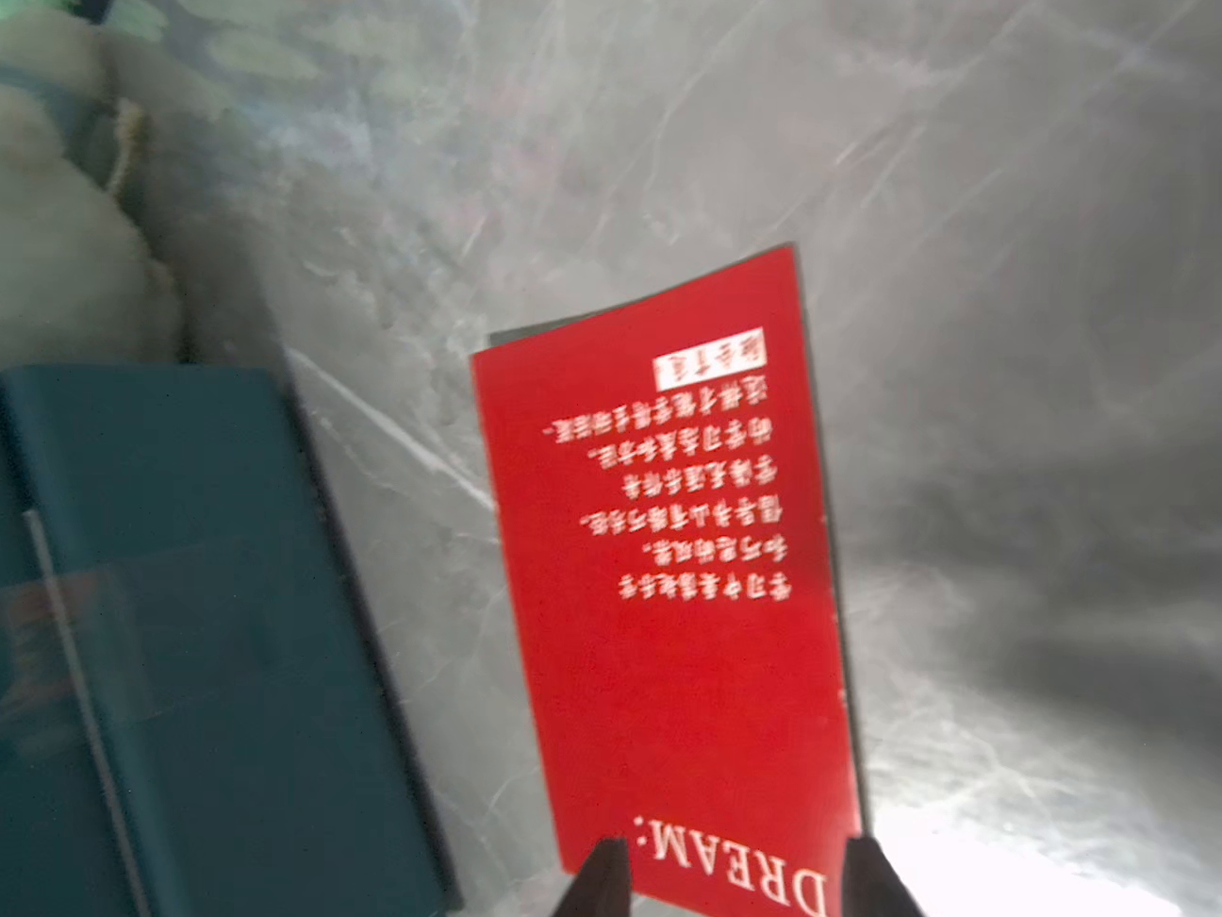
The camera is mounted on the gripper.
Longest side of the bowed red postcard — how long?
(a) 1.7 cm
(b) 7.0 cm
(c) 14.1 cm
(d) 3.5 cm
Answer: c
Depth reading at the bowed red postcard?
(a) 44.4 cm
(b) 76.8 cm
(c) 25.6 cm
(d) 14.8 cm
Answer: d
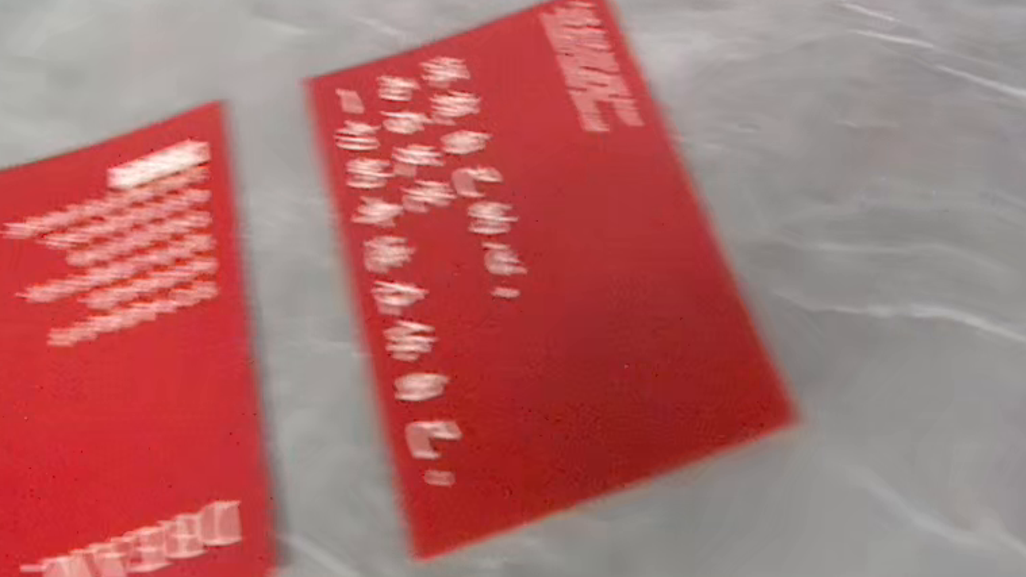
Depth reading at the bowed red postcard at (549, 310)?
(a) 45.5 cm
(b) 83.1 cm
(c) 24.9 cm
(d) 13.6 cm
Answer: c
